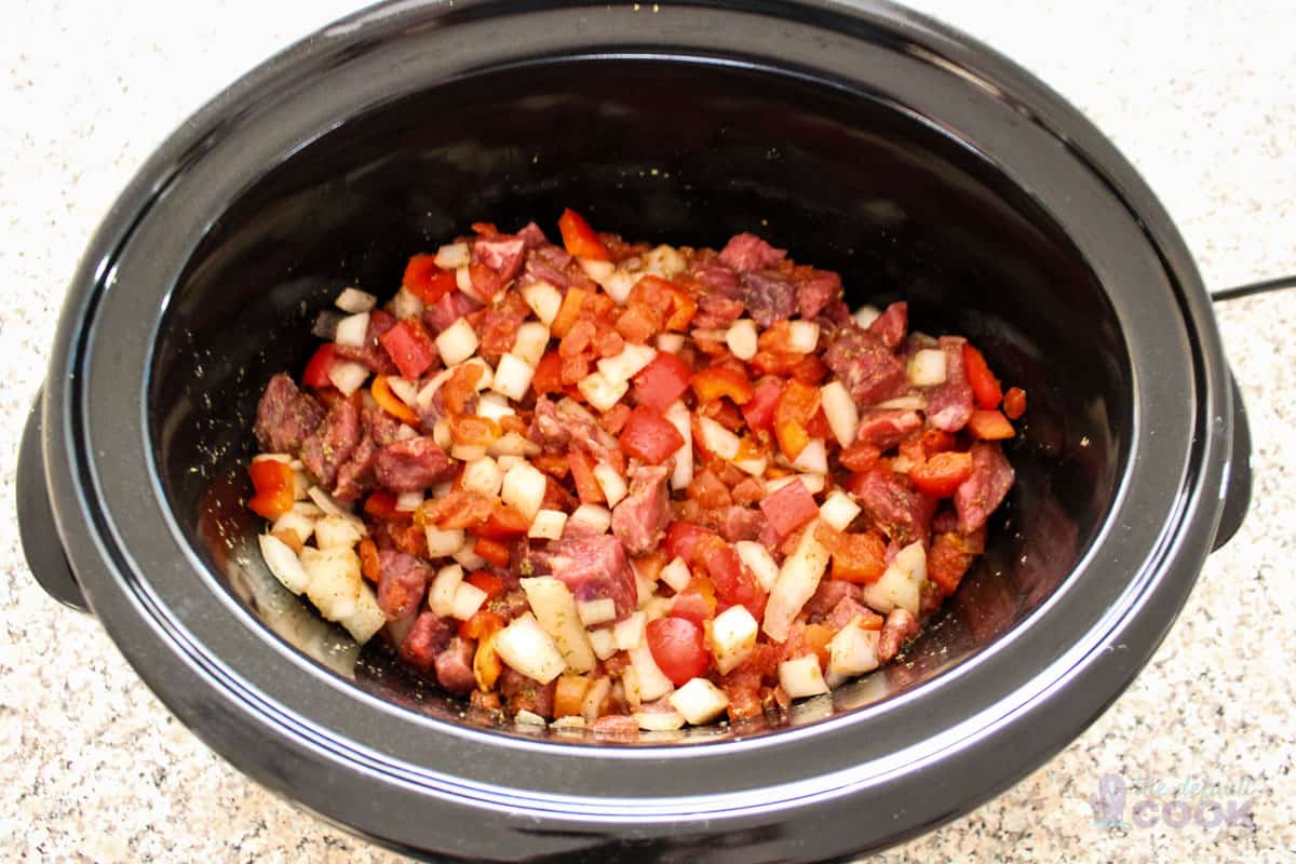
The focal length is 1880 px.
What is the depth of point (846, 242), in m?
0.645
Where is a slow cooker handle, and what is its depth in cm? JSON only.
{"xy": [43, 521], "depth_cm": 53.8}
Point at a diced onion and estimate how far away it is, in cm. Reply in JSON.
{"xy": [795, 584], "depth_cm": 59.8}
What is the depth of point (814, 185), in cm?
62.7
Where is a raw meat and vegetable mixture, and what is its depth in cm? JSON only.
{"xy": [630, 475], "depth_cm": 61.7}
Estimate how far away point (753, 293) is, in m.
0.646
